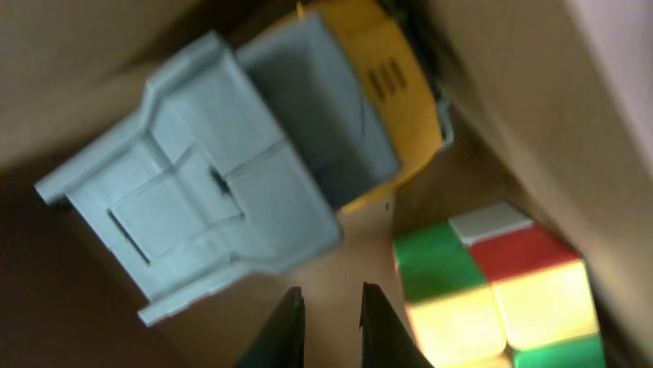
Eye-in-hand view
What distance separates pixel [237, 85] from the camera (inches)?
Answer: Depth: 2.4 inches.
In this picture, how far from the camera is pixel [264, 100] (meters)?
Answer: Depth: 0.066 meters.
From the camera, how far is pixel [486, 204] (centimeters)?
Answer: Looks like 13.7 centimeters.
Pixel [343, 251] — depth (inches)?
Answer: Close to 6.0 inches.
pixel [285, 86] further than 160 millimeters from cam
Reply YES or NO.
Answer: NO
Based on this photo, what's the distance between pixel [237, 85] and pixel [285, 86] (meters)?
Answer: ~0.010 meters
